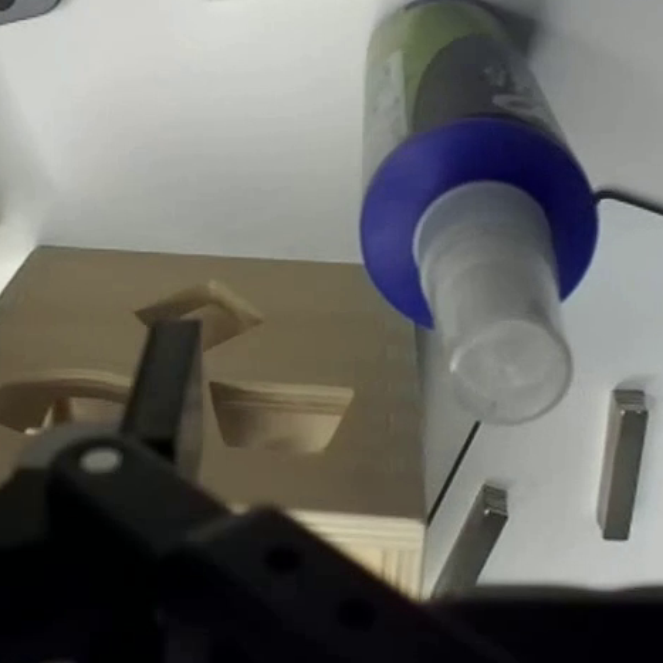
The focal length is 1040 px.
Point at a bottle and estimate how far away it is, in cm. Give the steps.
Position in the image: (476, 210)
Edges: (367, 266), (574, 158)
Span in pixels = √((574 - 367)² + (266 - 158)²) = 233 px
Physical span ≈ 4.8 cm
Distance = focal length · physical span / span in pixels = 1040 · 4.8 / 233 = 21.4 cm
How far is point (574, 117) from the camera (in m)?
0.350
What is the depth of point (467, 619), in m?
0.090
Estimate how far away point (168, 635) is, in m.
0.097
